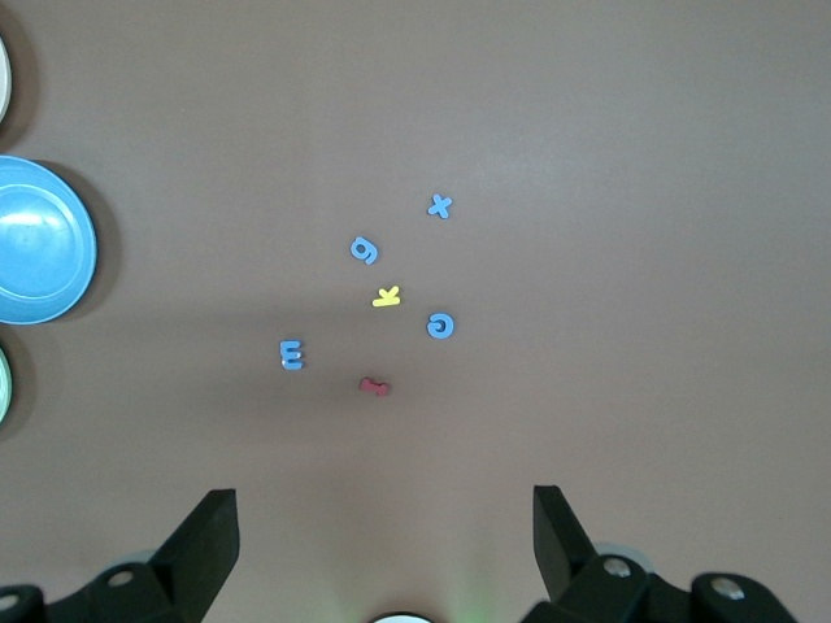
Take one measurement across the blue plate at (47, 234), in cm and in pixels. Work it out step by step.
Real span ≈ 17.7 cm
Opposite edges: (48, 170), (48, 319)
Span in the image = 319 − 170 = 149 px
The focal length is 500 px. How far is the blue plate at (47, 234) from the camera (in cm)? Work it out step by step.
Depth = focal length × real span / span in the image = 500 × 17.7 / 149 = 59.4 cm
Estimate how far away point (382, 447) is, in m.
0.653
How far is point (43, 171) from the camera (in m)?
0.575
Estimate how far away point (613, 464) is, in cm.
65.4
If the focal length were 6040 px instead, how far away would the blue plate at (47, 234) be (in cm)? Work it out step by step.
Depth = focal length × real span / span in the image = 6040 × 17.7 / 149 = 717.5 cm
